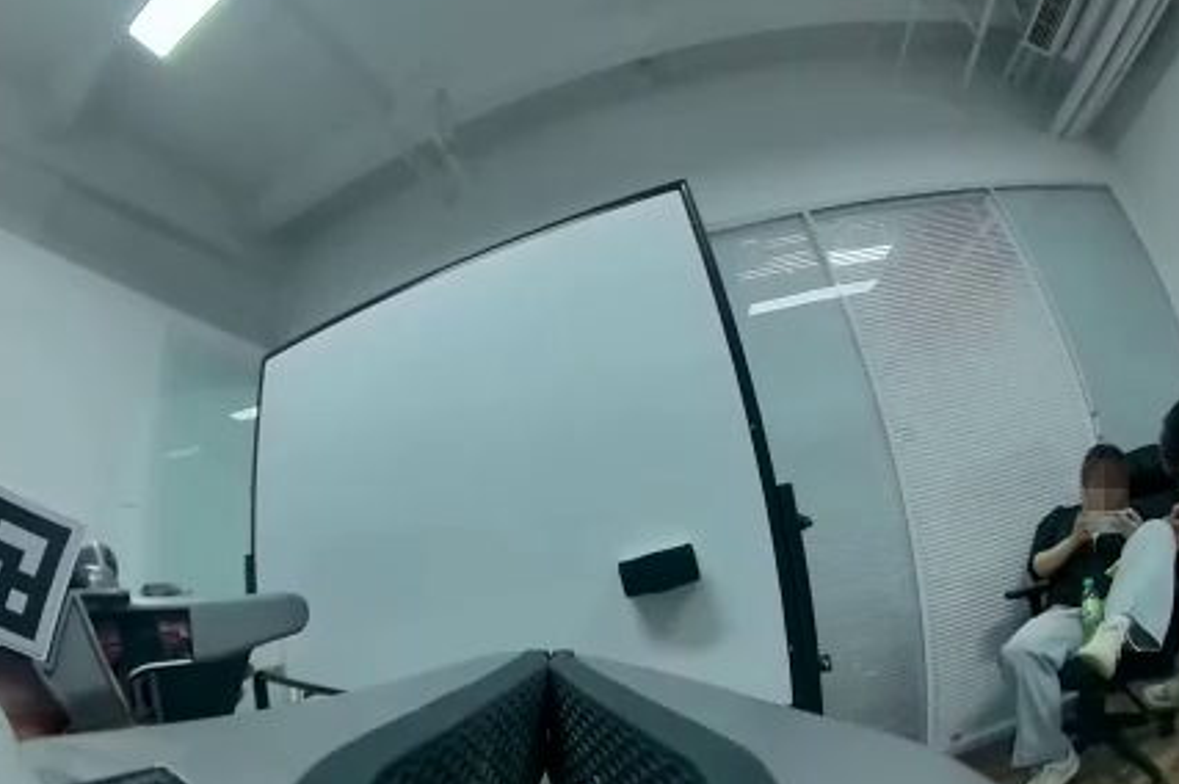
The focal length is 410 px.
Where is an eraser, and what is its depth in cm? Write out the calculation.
Position in the image: (661, 567)
Edges: (623, 582), (697, 561)
Apparent span = sqrt((697 - 623)**2 + (582 - 561)**2) = 77 px
Actual span ~ 10.7 cm
Distance = focal length * actual span / apparent span = 410 * 10.7 / 77 = 57.0 cm
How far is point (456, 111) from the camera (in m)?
2.014
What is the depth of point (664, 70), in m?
1.916
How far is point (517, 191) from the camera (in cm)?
218.2
